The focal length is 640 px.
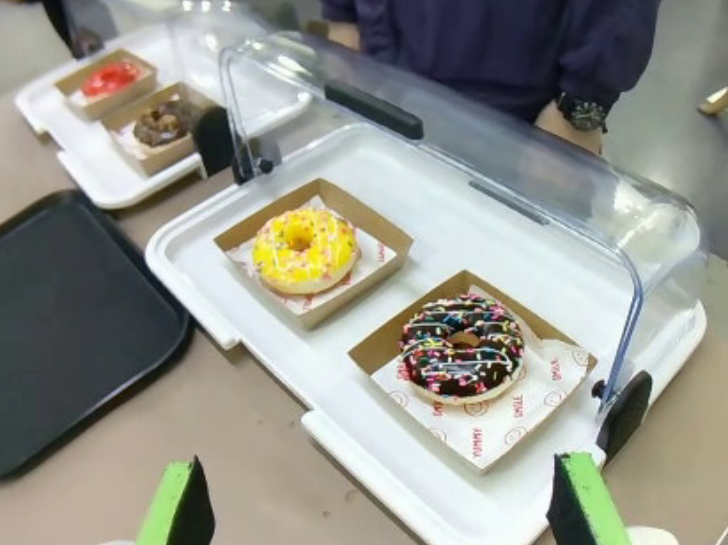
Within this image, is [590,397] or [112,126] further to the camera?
[112,126]

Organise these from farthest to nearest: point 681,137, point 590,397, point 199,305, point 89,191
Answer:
point 681,137 > point 89,191 > point 199,305 > point 590,397

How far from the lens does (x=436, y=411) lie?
1.520 feet

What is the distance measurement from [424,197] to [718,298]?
1390 mm

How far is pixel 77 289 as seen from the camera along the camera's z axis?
24.26 inches

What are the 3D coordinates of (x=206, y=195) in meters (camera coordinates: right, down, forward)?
(-0.178, -0.086, 0.703)

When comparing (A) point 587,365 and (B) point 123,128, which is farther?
(B) point 123,128

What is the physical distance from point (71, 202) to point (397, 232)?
0.416 metres

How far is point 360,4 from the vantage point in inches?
32.14

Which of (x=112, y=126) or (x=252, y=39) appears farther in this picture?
(x=112, y=126)

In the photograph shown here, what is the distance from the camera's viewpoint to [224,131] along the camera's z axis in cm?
70.5

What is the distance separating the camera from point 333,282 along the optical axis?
1.819ft

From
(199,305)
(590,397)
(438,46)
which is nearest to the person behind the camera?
(590,397)

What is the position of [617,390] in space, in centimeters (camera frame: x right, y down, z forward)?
(16.5, 7.8, 39.1)

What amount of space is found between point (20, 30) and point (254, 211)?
4044 mm

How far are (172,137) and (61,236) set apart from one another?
183 millimetres

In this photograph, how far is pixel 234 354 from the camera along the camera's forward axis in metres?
0.536

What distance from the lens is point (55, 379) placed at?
21.04 inches

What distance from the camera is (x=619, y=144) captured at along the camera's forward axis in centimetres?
221.9

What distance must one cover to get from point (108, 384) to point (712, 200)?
2.038 m

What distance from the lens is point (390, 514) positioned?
421 millimetres

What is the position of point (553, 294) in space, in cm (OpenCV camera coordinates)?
(16.4, 1.9, 53.9)

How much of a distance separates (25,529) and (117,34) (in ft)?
2.665
